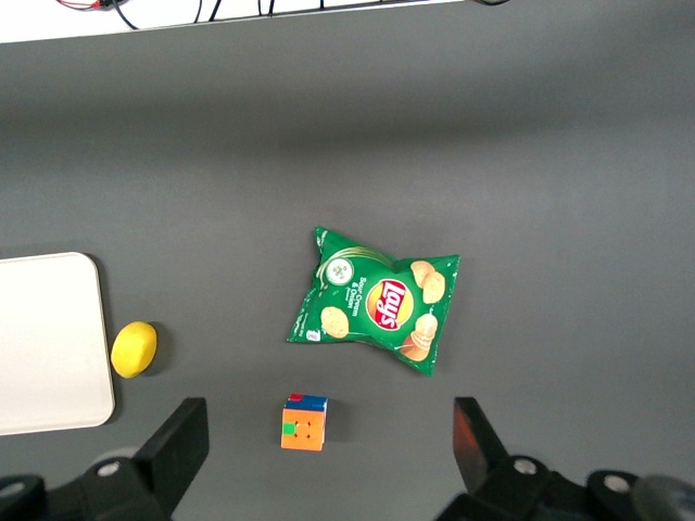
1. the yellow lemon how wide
approx. 55 mm
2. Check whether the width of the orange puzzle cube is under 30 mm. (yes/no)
no
